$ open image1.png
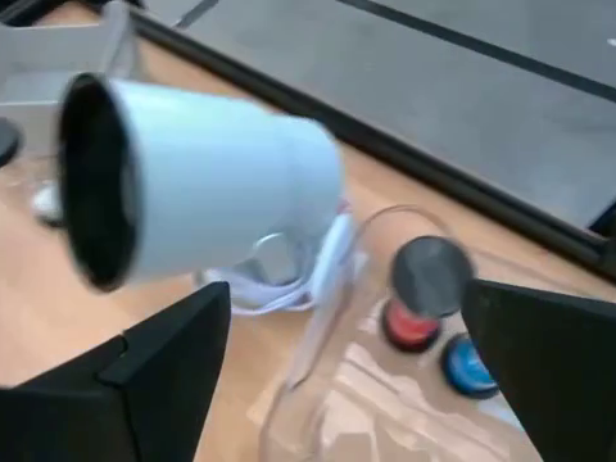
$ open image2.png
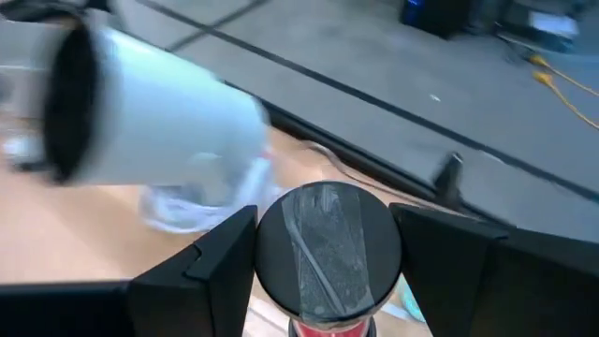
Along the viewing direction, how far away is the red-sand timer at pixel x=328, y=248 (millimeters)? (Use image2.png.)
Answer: 92 mm
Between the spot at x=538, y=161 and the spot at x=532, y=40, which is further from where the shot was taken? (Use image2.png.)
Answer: The spot at x=532, y=40
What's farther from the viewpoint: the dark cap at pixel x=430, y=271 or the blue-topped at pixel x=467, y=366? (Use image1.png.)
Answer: The blue-topped
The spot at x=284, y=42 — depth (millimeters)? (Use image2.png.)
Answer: 2219 mm
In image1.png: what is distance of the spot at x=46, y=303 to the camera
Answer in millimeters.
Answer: 355 mm
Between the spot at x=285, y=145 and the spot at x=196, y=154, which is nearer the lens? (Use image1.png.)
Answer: The spot at x=196, y=154
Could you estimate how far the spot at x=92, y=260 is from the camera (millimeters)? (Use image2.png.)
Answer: 286 mm
